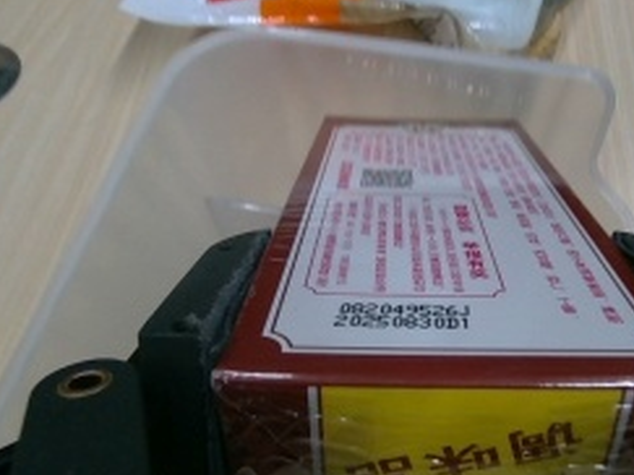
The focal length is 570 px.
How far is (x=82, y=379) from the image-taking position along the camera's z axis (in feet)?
0.239

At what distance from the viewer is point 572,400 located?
0.209 feet

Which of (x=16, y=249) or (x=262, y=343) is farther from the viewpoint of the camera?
(x=16, y=249)

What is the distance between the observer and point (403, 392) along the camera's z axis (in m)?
0.066

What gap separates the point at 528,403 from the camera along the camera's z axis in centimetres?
6.4

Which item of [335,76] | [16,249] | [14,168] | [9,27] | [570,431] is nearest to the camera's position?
[570,431]

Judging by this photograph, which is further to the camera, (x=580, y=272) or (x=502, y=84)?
(x=502, y=84)

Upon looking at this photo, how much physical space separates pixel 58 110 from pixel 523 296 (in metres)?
0.266

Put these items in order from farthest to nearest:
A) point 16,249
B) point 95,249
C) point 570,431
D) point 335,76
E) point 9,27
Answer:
point 9,27 → point 16,249 → point 335,76 → point 95,249 → point 570,431

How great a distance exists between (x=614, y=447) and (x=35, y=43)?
0.328 metres

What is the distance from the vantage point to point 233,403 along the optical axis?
69mm

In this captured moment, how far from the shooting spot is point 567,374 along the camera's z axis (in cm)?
6.4

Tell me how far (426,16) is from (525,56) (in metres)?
0.053

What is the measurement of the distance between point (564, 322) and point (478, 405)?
18mm

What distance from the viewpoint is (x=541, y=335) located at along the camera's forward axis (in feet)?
0.230

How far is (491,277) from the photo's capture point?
81 millimetres

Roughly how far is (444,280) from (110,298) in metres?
0.098

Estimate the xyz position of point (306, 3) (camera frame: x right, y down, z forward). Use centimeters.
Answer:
(-0.4, -10.4, 25.5)

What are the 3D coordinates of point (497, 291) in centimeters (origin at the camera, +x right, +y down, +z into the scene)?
(2.6, 0.8, 7.9)

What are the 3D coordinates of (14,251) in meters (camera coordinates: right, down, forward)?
(-0.123, 0.006, 0.250)

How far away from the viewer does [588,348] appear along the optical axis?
67mm

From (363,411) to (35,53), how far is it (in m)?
0.303

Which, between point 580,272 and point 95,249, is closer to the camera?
point 580,272
